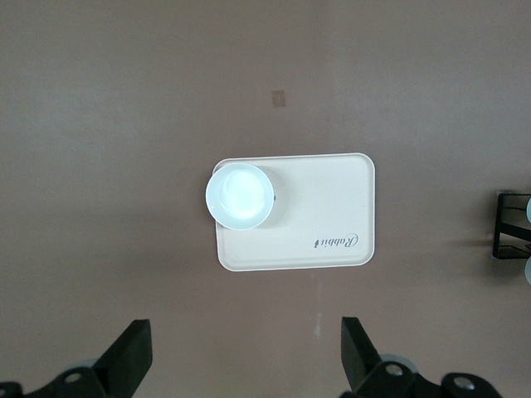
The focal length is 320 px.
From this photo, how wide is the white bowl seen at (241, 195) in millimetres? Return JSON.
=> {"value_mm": 121}
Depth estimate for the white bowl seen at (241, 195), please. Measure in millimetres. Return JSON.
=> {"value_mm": 598}
